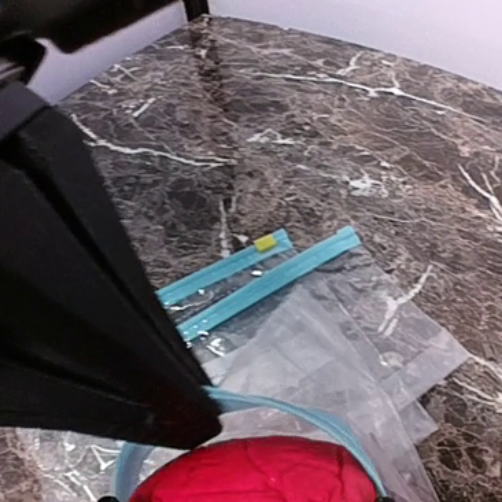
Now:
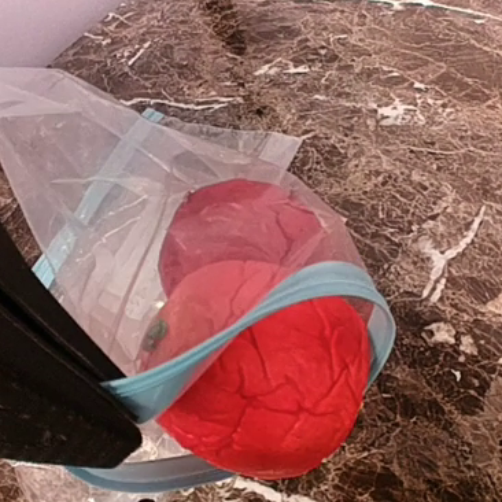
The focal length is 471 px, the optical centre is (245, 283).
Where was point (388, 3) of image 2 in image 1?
[365, 90]
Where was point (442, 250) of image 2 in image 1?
[395, 297]
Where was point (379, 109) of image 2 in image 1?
[350, 181]
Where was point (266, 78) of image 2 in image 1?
[257, 146]
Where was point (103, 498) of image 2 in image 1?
[105, 482]
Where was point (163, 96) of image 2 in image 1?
[166, 150]
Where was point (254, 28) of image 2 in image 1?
[248, 99]
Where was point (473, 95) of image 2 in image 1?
[429, 175]
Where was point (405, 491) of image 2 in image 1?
hidden
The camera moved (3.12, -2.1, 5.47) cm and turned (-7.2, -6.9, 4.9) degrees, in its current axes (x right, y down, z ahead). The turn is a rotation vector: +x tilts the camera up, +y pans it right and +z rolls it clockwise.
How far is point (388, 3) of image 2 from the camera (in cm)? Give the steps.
Match in image 1: (365, 90)
Lens distortion: too large to triangulate
Depth: about 36.2 cm
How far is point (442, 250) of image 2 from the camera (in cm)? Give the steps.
Match in image 1: (395, 297)
Lens distortion: too large to triangulate
Depth: about 23.6 cm
